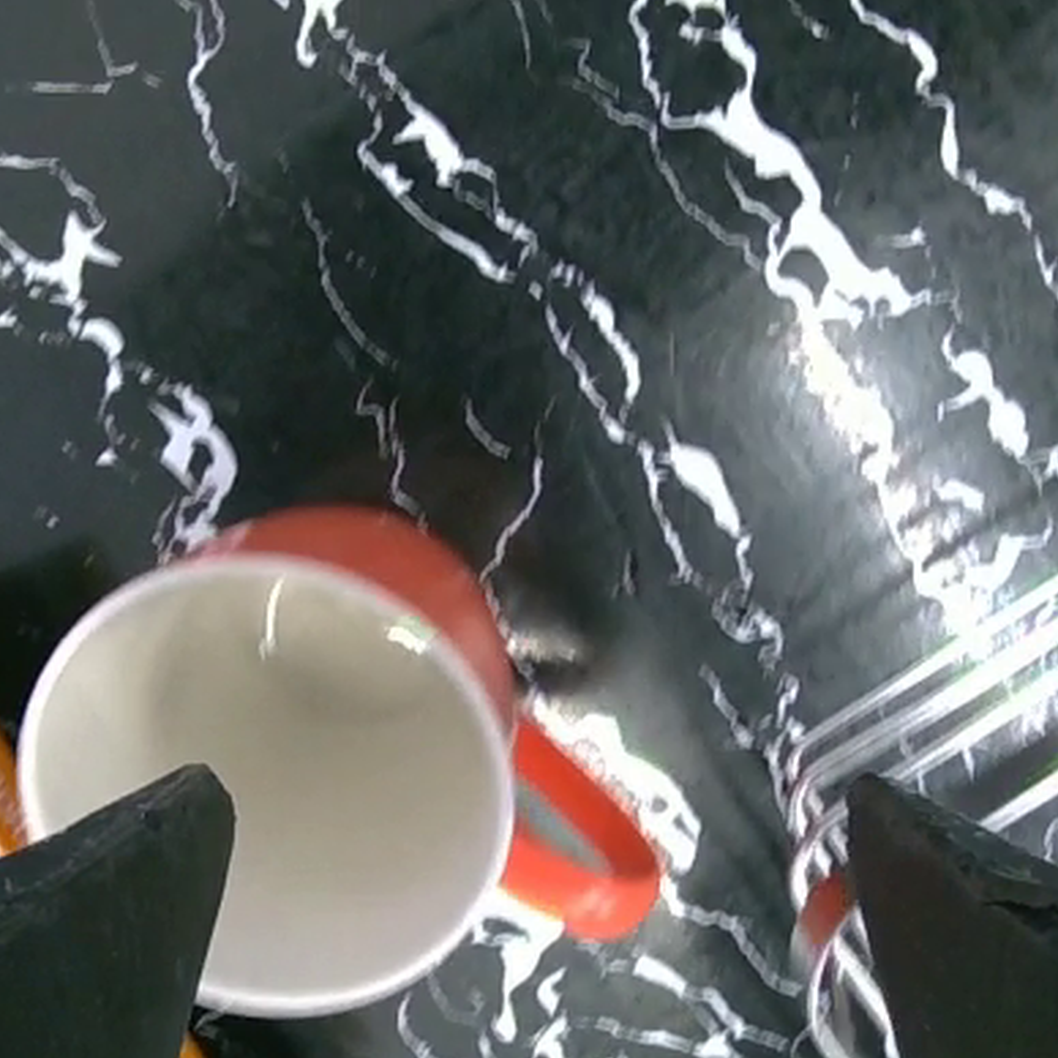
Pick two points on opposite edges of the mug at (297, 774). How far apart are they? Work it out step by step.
True span ≈ 8.1 cm
Edges: (162, 567), (426, 971)
Apparent span = sqrt((426 - 162)^2 + (971 - 567)^2) = 483 px
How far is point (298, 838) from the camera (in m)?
0.22
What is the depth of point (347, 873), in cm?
20.8
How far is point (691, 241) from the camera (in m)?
0.25
